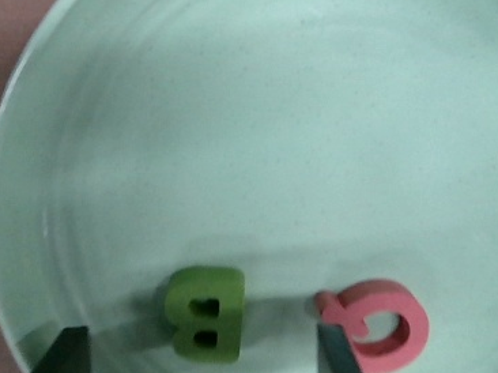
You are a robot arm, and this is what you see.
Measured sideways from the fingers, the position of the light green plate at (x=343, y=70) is 41 mm right.
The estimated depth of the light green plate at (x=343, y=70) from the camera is 150 mm.
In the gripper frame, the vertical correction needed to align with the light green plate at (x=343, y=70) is 84 mm up.
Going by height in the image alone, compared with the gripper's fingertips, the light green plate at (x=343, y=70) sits higher.
